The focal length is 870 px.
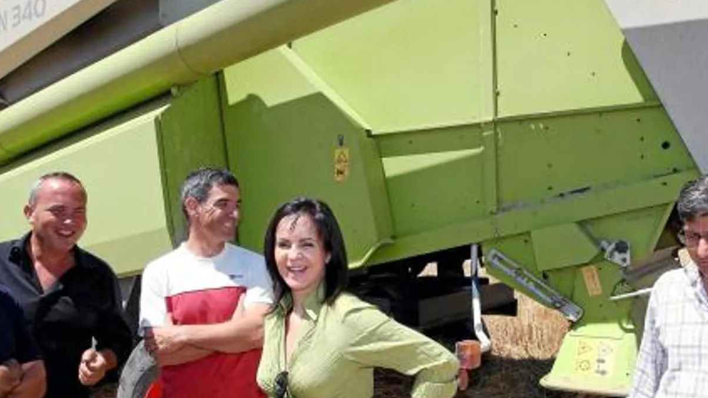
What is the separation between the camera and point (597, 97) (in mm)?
3950

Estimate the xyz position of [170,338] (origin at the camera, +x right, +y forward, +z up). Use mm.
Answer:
(-638, 3014, -488)

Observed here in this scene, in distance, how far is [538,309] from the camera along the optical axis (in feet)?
26.3

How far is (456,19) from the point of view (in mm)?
4325

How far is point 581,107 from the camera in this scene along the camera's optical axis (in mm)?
3973

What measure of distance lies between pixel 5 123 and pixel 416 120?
2.70m

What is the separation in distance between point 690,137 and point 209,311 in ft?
7.05

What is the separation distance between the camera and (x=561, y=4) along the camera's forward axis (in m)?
4.06

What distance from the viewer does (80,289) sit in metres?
3.06

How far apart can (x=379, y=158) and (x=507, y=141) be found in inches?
26.8

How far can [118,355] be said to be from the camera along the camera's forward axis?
118 inches

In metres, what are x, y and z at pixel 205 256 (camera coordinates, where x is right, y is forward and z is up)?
(-0.56, 3.25, -0.22)

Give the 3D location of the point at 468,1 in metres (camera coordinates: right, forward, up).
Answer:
(0.56, 4.30, 0.97)

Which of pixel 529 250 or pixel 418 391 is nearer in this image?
pixel 418 391

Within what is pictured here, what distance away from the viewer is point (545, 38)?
4.07 m

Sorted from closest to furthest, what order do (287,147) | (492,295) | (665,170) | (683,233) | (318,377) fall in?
1. (318,377)
2. (683,233)
3. (665,170)
4. (287,147)
5. (492,295)

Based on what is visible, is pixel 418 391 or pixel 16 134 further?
pixel 16 134

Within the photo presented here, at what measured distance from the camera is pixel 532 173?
162 inches

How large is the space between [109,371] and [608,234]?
2.26 m

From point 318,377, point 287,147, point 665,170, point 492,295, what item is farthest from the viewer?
point 492,295

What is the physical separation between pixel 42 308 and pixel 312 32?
1860 mm

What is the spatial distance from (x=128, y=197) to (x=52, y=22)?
1342 mm

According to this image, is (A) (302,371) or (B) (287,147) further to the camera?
(B) (287,147)
